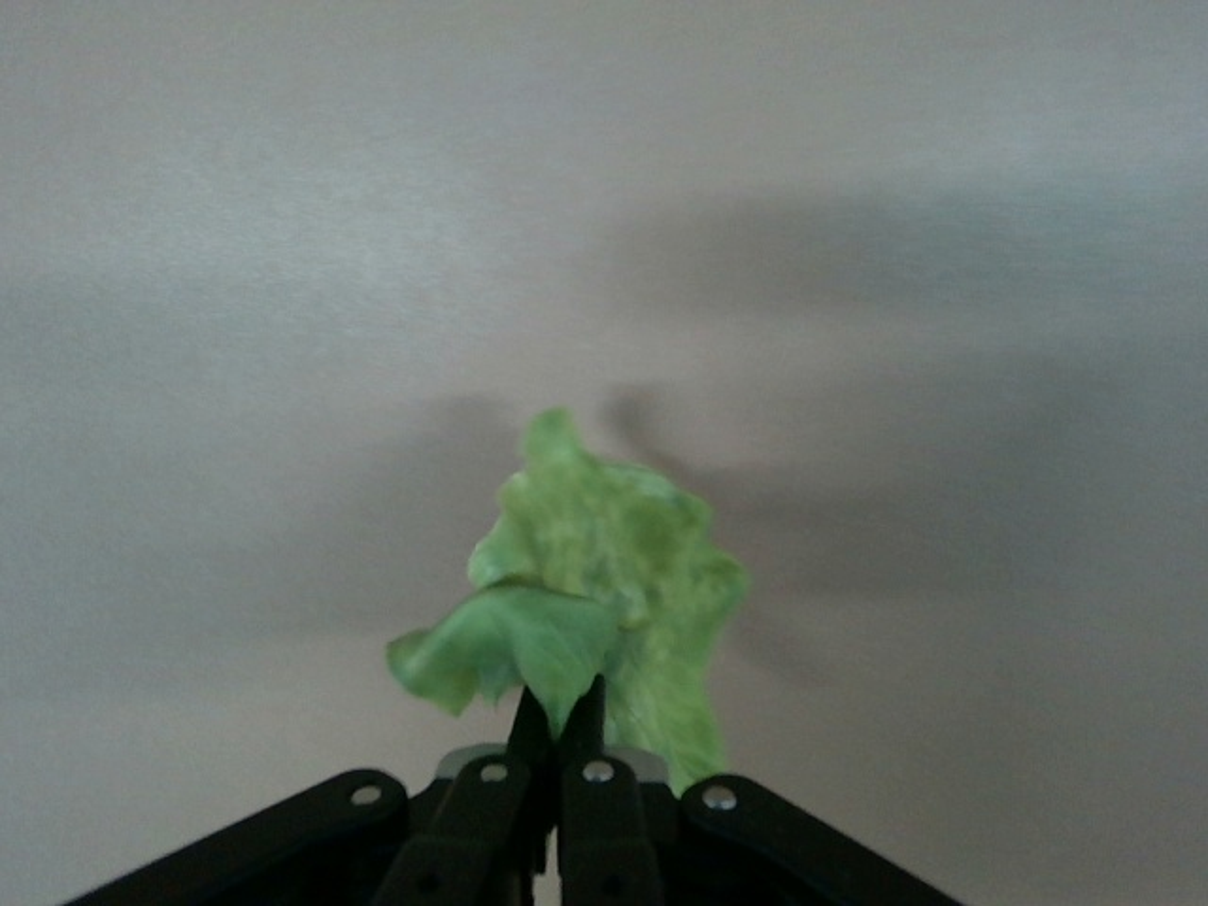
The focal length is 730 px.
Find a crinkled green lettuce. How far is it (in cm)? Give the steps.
Pixel: (597, 574)
Opposite edges: (549, 717), (690, 495)
Span in pixels = sqrt((690 - 549)^2 + (717 - 495)^2) = 263 px
True span ≈ 5.9 cm
Depth = focal length * true span / span in pixels = 730 * 5.9 / 263 = 16.4 cm
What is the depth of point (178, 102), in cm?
21.5
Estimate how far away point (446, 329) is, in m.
0.231
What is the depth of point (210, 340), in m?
0.234
